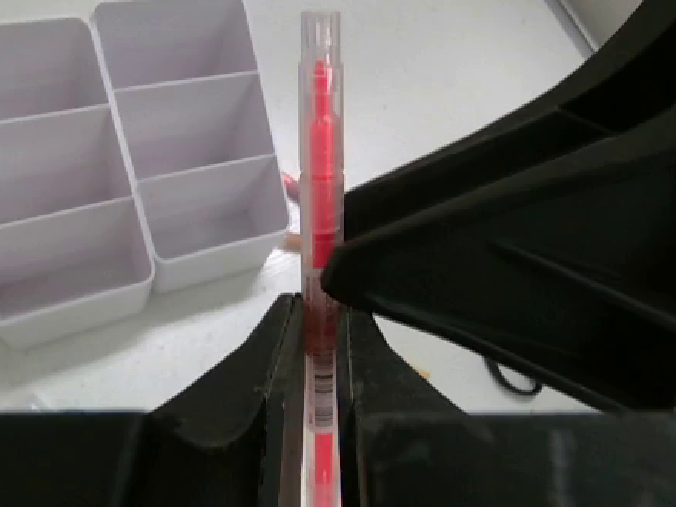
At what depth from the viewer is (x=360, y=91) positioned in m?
0.558

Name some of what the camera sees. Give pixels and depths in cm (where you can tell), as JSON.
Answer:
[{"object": "pink pen", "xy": [320, 126], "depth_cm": 12.5}, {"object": "white organizer", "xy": [109, 80]}]

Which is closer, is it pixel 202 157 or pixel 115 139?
pixel 115 139

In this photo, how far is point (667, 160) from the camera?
109 millimetres

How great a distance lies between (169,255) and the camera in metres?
0.444

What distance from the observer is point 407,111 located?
56.9 cm

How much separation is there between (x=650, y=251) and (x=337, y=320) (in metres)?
0.067

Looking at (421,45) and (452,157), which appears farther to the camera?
(421,45)

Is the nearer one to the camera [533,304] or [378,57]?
[533,304]

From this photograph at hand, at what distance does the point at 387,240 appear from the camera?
12.2 cm

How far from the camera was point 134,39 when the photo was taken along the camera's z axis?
0.378 meters

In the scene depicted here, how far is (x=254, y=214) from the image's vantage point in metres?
0.456

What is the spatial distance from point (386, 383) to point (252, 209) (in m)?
0.376

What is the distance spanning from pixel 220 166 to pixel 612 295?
0.976ft

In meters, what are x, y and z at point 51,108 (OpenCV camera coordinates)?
(-0.185, -0.094, 0.388)

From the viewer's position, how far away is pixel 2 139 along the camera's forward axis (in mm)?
335

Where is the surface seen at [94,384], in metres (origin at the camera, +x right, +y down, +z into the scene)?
(-0.159, 0.086, 0.397)

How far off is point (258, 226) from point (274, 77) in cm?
15.5
